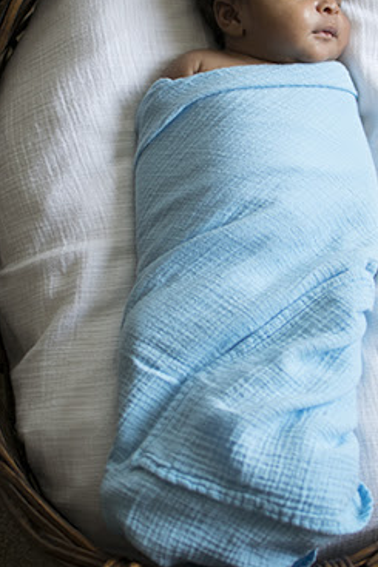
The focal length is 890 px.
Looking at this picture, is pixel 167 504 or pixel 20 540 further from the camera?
pixel 20 540

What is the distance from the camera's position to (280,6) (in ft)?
3.34

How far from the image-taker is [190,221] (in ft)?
3.05

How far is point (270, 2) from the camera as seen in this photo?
3.35 ft

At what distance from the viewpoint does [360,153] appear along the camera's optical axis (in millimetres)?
998

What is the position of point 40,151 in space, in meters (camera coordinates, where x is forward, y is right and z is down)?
(1.02, -0.17, -0.15)

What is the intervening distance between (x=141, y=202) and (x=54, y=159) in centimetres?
11

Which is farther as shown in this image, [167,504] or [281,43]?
[281,43]

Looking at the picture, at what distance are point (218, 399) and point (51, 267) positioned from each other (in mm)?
263

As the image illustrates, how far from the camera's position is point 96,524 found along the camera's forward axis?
92 centimetres

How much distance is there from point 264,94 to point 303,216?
16 centimetres

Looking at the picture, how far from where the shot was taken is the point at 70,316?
3.14ft

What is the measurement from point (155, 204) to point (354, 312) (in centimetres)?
25

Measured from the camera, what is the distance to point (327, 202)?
0.93 metres

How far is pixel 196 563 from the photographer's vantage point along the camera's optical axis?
2.84ft

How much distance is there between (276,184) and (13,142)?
1.03ft

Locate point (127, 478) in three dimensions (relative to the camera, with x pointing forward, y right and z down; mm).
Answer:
(846, -57, 181)

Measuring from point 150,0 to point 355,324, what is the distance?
489 mm

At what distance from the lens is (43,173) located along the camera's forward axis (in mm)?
1008

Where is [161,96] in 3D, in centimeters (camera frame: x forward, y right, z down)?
(101, -3, -21)
